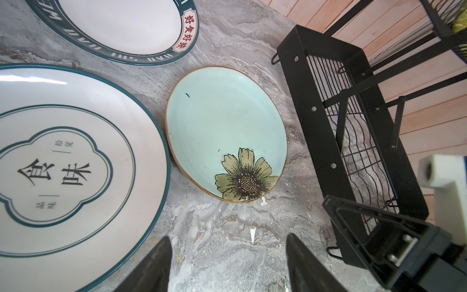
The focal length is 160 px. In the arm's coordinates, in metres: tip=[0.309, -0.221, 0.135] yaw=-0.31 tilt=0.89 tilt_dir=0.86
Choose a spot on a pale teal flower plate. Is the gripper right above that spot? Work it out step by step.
Pale teal flower plate: pixel (225, 126)
Spot straight below the gripper: (182, 227)
Offset right in the picture ≈ 0.053 m
Offset up in the picture ≈ 0.135 m
Picture right, in the arm's axes = (cos(yaw), sin(yaw)) = (cos(-0.31), sin(-0.31)) = (0.952, -0.305)
Picture up, in the arm's axes = (-sin(yaw), cos(yaw)) = (0.305, 0.952)
Move = offset right · picture right + offset up · picture up = 0.053 · (0.952, -0.305) + 0.135 · (0.305, 0.952) = (0.092, 0.112) m
Goal = tip + move = (0.309, -0.221) + (0.092, 0.112) = (0.401, -0.109) m
Length of the move = √(0.092² + 0.112²) = 0.145 m
Lined up (within 0.02 m)? 0.145 ≥ 0.02, so no
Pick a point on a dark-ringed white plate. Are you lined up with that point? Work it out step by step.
Dark-ringed white plate: pixel (63, 156)
Spot straight below the gripper: (182, 227)
Offset right in the picture ≈ -0.124 m
Offset up in the picture ≈ 0.067 m
Picture right, in the arm's axes = (cos(yaw), sin(yaw)) = (cos(-0.31), sin(-0.31)) = (0.952, -0.305)
Picture up, in the arm's axes = (-sin(yaw), cos(yaw)) = (0.305, 0.952)
Move = offset right · picture right + offset up · picture up = -0.124 · (0.952, -0.305) + 0.067 · (0.305, 0.952) = (-0.098, 0.102) m
Goal = tip + move = (0.309, -0.221) + (-0.098, 0.102) = (0.211, -0.119) m
Length of the move = √((-0.098)² + 0.102²) = 0.141 m
Lined up (within 0.02 m)? 0.141 ≥ 0.02, so no
